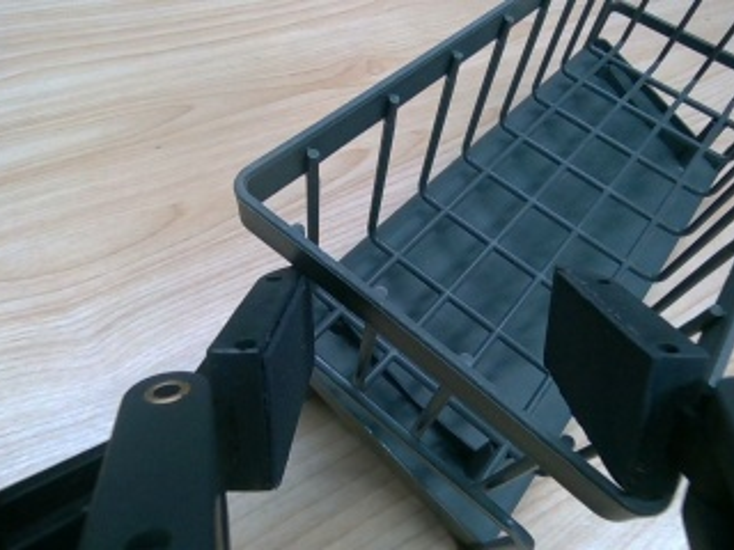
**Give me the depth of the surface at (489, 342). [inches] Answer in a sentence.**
Looking through the camera, the surface at (489, 342) is about 6.9 in away.

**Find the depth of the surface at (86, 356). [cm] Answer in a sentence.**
The surface at (86, 356) appears at a camera distance of 18.1 cm.

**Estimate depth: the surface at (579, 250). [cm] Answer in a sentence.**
In camera coordinates, the surface at (579, 250) has a depth of 20.9 cm.

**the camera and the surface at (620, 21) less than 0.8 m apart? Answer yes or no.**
Yes

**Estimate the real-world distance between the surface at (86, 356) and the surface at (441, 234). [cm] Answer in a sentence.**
The vector from the surface at (86, 356) to the surface at (441, 234) has a length of 14.3 cm.

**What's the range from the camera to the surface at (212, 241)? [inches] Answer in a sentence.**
The range from the camera to the surface at (212, 241) is 8.4 in.

